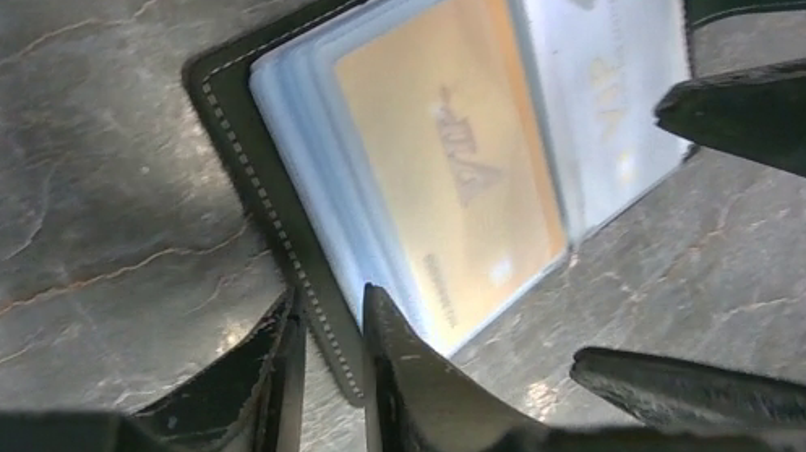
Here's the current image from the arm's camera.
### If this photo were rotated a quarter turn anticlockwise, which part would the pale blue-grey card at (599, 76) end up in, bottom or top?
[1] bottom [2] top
2

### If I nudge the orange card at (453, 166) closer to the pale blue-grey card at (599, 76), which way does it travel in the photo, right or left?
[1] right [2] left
1

